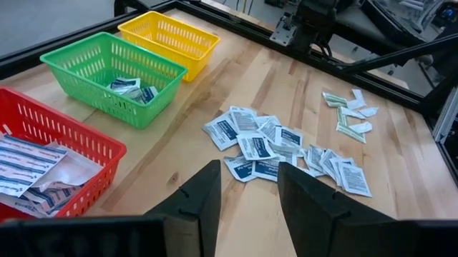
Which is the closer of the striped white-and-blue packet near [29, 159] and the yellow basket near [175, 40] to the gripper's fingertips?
The striped white-and-blue packet.
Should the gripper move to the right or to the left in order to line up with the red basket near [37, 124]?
Left.
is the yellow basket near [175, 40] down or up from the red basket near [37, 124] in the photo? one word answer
Up.
